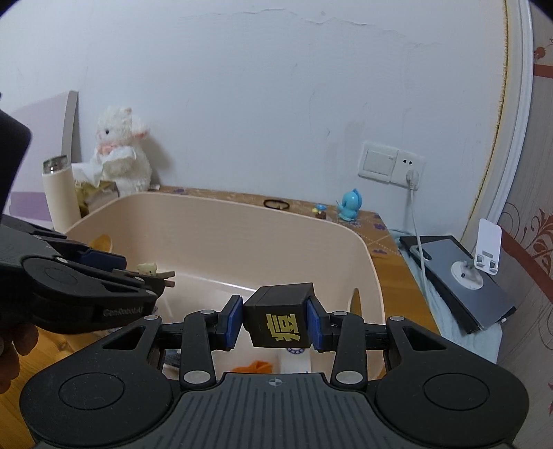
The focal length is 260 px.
Report the depth value at the point at x=268, y=159. Give it in cm.

60.3 cm

Report the depth value at the point at x=432, y=265. Give it in cm.

53.0 cm

Report the depth value at the point at x=490, y=327. Give it in cm.

41.3 cm

Report the depth value at the point at x=325, y=245. Give it in cm.

29.3 cm

Report the depth value at the point at x=369, y=301. Give it in cm.

20.3 cm

